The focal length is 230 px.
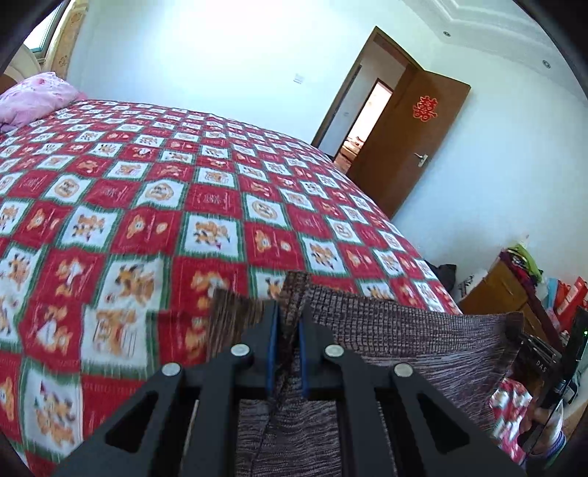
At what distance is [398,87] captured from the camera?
2.026 m

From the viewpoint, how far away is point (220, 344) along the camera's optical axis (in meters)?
0.186

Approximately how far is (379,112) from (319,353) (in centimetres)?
481.6

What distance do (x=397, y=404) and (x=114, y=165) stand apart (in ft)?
1.749

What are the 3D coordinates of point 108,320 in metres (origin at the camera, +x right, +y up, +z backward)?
(-0.174, -0.068, -0.161)

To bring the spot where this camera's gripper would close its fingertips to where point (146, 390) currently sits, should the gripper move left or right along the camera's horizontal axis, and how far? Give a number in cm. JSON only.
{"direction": "left", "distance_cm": 4.2}

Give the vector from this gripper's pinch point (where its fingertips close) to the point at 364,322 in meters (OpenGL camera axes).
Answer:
(0.055, -0.017, -0.020)

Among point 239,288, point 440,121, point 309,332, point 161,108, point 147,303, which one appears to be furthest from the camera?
point 440,121

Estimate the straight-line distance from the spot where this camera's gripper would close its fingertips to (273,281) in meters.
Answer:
0.170

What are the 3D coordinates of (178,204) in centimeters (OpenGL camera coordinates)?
(-17.5, 7.4, -32.6)

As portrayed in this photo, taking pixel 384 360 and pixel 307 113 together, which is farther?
pixel 307 113

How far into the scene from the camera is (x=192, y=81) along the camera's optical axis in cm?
140.7

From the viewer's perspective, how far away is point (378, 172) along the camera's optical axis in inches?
94.74

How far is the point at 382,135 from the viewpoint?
233.6 centimetres

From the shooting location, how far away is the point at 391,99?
7.060ft

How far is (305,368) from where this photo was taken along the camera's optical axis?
6.8cm

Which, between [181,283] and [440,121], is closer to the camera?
[181,283]

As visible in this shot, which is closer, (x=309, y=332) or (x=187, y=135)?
(x=309, y=332)

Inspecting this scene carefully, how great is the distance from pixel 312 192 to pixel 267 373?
0.593m

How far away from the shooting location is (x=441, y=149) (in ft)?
5.734

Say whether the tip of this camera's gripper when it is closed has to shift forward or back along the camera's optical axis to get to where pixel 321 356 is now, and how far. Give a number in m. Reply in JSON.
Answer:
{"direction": "back", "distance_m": 0.057}

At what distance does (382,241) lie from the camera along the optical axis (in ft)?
1.832

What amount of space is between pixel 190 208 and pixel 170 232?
6.7cm

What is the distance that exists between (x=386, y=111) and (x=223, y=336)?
3047 millimetres

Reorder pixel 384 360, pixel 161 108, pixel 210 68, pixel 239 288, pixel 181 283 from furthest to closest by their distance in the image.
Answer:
pixel 210 68 > pixel 161 108 > pixel 239 288 > pixel 181 283 > pixel 384 360

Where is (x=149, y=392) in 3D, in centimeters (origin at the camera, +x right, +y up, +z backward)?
(-4.1, -4.2, -4.8)

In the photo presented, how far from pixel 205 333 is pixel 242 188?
320mm
